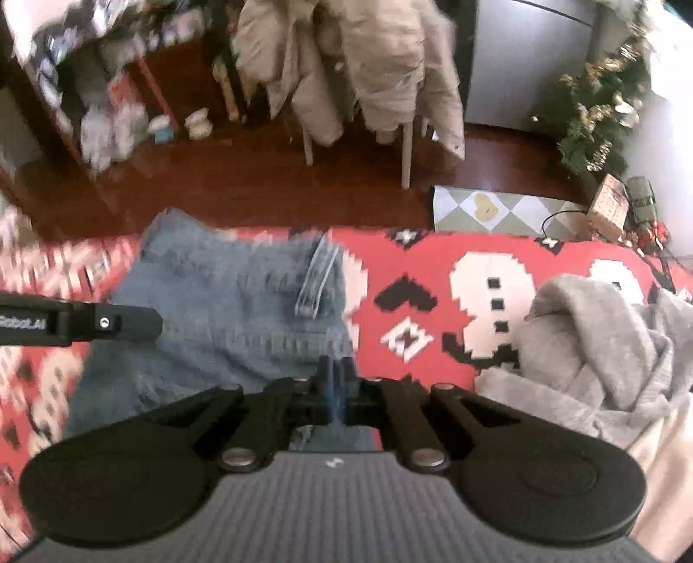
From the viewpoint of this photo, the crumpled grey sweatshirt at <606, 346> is 4.8 inches away.
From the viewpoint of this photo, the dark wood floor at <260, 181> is 43.6 inches away.
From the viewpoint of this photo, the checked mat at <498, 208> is 35.8 inches away.
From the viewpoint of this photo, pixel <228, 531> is 1.3 inches away.
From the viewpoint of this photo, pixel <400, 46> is 20.5 inches away.
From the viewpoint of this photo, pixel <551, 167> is 40.0 inches away.
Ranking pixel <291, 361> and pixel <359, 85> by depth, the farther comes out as pixel <359, 85>.
